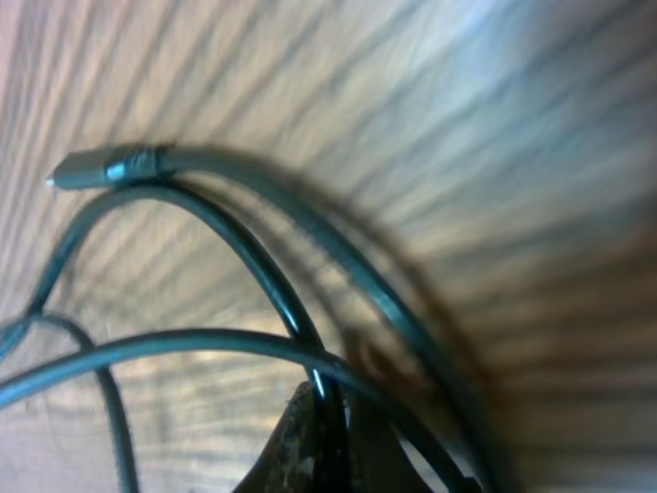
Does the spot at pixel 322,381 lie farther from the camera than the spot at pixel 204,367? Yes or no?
No.

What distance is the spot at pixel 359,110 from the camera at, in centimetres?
The spot at pixel 359,110 appears at a camera distance of 7.1 centimetres.

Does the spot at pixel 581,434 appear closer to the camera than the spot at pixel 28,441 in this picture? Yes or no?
Yes.

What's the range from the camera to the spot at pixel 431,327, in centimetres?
The z-distance from the camera to the spot at pixel 431,327 is 7.8 centimetres.

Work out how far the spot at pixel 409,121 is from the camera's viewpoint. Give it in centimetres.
From where the picture was taken, the spot at pixel 409,121 is about 6.7 centimetres away.

